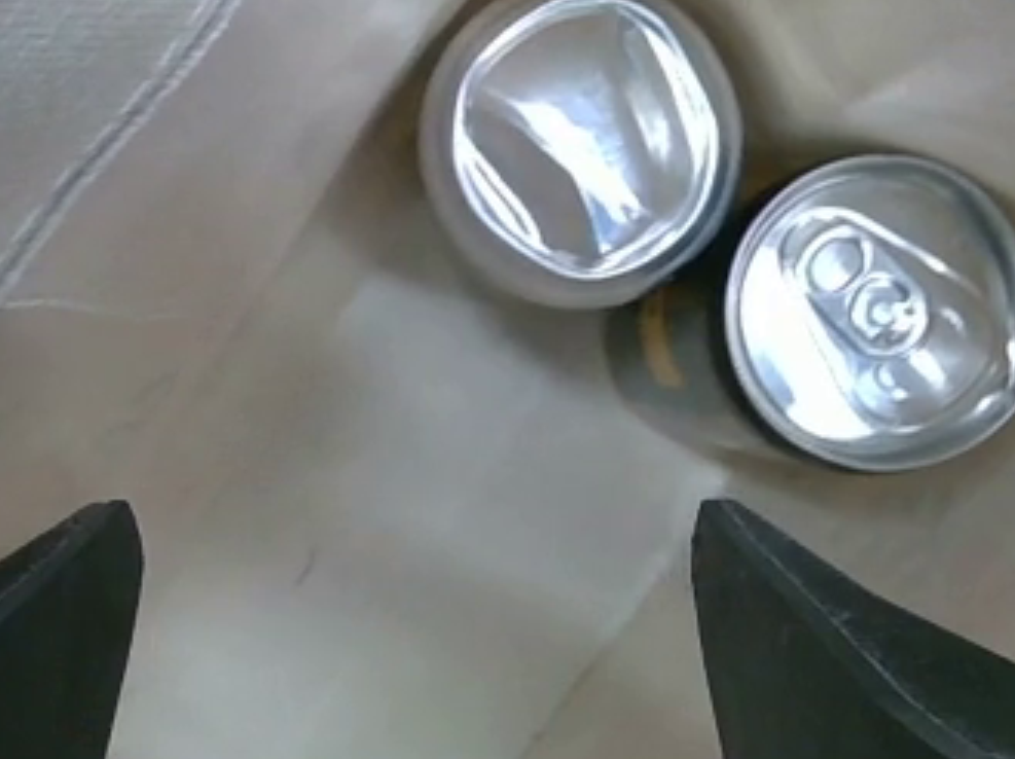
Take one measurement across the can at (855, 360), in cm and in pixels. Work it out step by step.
True size ≈ 5.3 cm
Edges: (746, 217), (934, 462)
Size in pixels = √((934 - 746)² + (462 - 217)²) = 309 px
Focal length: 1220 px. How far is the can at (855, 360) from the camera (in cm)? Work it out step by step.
Distance from the camera = focal length · true size / size in pixels = 1220 · 5.3 / 309 = 20.9 cm
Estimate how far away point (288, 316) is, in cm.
34.6
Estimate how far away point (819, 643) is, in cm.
9.7
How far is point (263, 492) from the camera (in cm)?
34.8
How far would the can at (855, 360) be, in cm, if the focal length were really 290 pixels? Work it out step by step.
Distance from the camera = focal length · true size / size in pixels = 290 · 5.3 / 309 = 5.0 cm
